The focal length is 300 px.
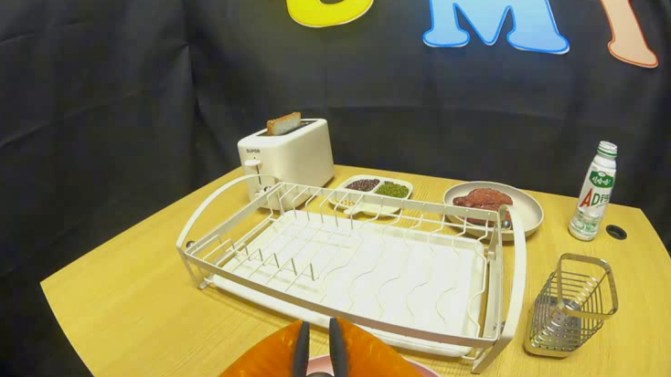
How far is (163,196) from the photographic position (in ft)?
2.90

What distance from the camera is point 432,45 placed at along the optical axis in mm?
599

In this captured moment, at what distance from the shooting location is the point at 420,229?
19.05 inches

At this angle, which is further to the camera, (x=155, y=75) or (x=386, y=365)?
(x=155, y=75)

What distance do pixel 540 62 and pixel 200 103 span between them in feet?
3.38

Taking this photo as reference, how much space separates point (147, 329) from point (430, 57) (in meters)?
0.80

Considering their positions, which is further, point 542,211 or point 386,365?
point 542,211

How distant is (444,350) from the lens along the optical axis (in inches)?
9.56

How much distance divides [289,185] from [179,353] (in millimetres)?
377

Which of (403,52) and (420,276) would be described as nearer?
(420,276)

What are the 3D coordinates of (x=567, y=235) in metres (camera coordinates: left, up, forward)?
(-0.434, -0.090, 0.430)

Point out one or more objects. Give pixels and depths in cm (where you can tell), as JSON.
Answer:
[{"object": "orange plate", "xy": [259, 375], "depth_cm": 8.3}, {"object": "bottle", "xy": [594, 193]}, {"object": "white dish rack", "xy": [497, 276]}, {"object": "wooden table", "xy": [130, 321], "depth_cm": 30.6}, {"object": "wire basket", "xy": [571, 307]}, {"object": "white toaster", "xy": [287, 154], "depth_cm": 54.8}]

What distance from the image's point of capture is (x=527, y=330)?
0.834 ft

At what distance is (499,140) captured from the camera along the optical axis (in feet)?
2.04

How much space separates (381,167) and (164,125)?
69.5 cm

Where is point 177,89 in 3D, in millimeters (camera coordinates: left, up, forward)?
(513, 387, 843)

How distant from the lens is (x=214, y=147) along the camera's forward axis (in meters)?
1.01

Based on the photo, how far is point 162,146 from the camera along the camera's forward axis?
0.85m
